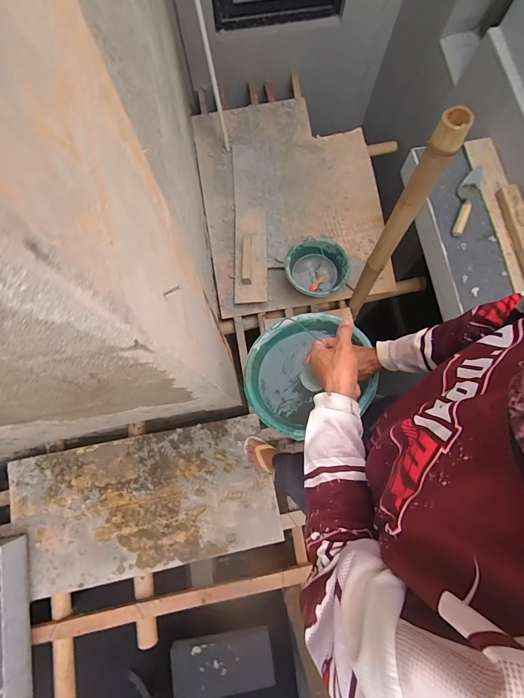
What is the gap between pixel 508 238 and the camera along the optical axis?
114.3cm

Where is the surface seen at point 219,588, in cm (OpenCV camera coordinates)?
(-15.3, 86.9, 122.1)

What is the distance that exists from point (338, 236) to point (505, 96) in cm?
72.9

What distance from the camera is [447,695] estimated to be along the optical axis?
157 millimetres

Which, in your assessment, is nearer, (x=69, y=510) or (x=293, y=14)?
(x=69, y=510)

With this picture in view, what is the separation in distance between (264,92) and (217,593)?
2395 mm

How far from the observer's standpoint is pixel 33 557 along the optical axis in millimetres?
1228

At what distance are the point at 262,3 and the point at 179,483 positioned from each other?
85.31 inches

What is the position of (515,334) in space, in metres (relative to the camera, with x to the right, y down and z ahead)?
(0.225, -0.013, 0.298)

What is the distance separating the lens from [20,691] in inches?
40.53

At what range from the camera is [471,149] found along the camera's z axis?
1244mm

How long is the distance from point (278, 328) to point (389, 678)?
23.77 inches

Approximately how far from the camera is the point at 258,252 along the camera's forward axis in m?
1.546

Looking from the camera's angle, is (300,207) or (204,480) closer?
(204,480)

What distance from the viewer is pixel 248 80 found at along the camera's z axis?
1.808m

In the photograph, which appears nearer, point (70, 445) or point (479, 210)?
point (479, 210)

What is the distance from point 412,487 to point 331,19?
2.237m

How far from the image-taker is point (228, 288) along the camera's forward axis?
1562 millimetres

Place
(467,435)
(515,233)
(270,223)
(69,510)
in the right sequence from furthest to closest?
(270,223)
(69,510)
(515,233)
(467,435)

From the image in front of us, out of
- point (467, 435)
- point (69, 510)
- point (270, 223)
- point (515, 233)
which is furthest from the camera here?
point (270, 223)

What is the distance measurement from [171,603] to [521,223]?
1.766 metres

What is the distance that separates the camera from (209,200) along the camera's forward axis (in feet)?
5.453

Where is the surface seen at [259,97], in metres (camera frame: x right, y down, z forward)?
(-0.016, -1.394, 1.866)
